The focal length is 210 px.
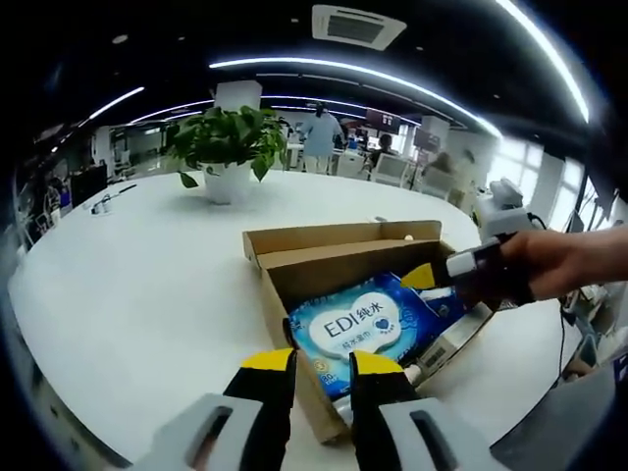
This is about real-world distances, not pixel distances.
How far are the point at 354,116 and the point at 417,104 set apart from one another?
1.747 meters

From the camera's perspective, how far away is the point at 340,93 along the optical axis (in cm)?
418.6

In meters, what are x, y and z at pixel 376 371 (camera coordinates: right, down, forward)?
(0.024, 0.053, 0.080)

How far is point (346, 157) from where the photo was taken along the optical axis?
2.818 metres

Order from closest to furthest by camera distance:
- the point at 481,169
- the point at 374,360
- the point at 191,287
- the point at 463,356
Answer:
1. the point at 374,360
2. the point at 463,356
3. the point at 191,287
4. the point at 481,169

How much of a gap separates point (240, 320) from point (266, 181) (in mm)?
710

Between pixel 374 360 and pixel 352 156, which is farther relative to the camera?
pixel 352 156

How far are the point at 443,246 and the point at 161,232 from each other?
0.596m

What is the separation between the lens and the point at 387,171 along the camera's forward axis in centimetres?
245.5

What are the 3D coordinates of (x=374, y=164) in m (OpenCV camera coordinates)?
(0.676, -1.180, 2.481)

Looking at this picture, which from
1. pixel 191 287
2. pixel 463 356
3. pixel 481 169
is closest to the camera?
pixel 463 356

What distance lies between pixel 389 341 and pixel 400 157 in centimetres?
269.2

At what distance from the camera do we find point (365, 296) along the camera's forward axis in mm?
247

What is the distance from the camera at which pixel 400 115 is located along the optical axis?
4426 mm

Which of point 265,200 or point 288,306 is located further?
point 265,200

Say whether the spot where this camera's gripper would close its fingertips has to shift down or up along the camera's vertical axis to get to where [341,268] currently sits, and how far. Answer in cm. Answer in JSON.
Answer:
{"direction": "up", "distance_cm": 3.4}

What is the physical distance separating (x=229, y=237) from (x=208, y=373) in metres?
0.290

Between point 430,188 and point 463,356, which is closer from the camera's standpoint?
point 463,356

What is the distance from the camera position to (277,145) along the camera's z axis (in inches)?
21.26

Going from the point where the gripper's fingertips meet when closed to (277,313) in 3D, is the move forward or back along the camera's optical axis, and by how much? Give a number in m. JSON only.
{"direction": "forward", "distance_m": 0.035}

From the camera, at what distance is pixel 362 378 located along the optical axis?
0.075 meters

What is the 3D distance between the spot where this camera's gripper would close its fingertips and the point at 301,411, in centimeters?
10.5

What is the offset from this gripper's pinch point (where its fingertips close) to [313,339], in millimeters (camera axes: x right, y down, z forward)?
(-7, 37, 76)

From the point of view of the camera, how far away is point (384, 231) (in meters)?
0.442

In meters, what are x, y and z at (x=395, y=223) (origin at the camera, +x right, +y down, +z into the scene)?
(0.154, -0.065, 0.415)

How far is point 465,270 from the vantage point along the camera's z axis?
18.3 cm

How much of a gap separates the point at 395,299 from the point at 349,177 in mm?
2984
